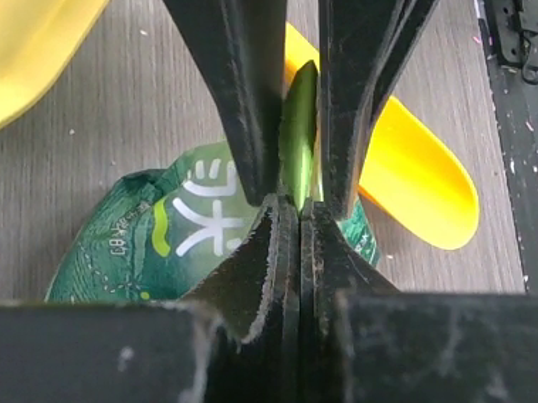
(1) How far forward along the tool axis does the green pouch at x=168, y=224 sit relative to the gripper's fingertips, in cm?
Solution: about 1.0 cm
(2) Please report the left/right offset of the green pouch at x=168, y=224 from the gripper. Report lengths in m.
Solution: 0.041 m left
